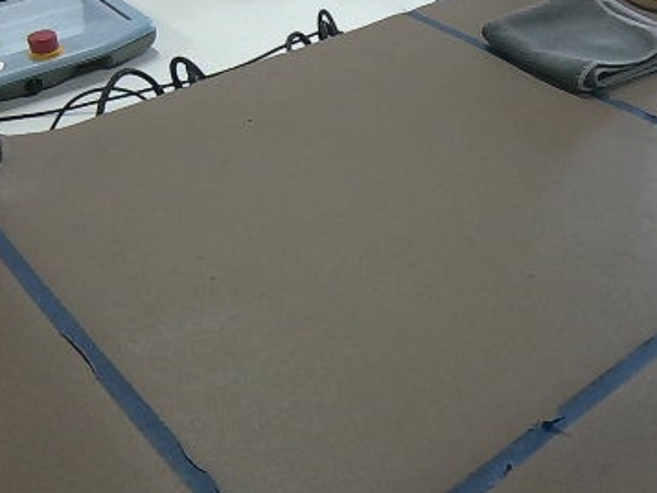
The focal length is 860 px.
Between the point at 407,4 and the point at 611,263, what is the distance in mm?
643

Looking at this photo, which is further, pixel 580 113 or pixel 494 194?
pixel 580 113

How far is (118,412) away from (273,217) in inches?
6.24

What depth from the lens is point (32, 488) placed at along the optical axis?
358 millimetres

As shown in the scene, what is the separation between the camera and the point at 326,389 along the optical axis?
39.2cm

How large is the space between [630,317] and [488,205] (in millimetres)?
118

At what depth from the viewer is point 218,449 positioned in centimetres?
36.7

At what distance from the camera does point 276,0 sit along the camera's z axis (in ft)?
3.413

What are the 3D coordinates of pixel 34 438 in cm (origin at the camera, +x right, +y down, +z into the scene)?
(-12.5, 8.2, 37.9)

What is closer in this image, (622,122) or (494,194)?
(494,194)

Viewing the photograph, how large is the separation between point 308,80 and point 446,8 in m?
0.179

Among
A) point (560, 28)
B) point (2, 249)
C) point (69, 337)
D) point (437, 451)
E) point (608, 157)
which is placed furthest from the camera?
point (560, 28)

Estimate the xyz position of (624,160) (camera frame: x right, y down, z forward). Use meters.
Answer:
(0.189, -0.055, 0.534)

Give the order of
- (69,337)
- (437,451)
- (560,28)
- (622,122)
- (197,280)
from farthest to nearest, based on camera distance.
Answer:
(560,28)
(622,122)
(197,280)
(69,337)
(437,451)

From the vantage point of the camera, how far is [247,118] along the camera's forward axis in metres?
0.604

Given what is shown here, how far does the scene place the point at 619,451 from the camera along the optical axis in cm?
35.2

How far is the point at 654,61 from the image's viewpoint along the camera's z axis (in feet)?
2.066

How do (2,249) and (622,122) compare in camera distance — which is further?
(622,122)

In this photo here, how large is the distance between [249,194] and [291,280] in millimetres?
91

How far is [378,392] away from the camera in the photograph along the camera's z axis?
38.7 centimetres

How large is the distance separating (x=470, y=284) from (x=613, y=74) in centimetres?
26.1

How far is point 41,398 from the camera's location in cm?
39.9

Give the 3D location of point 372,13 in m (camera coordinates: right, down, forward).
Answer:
(0.052, -0.274, 0.996)
